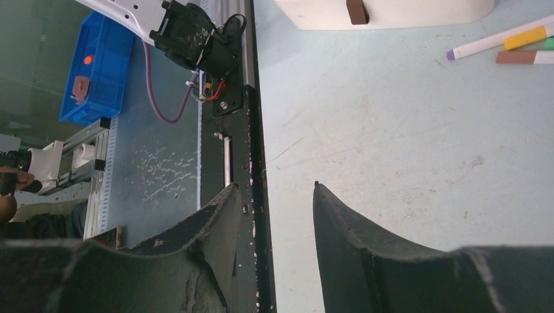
How far are the pincers' tips from the yellow-capped marker seen at (x=539, y=32)? Reply in plain English. Answer: About 310mm straight-line.
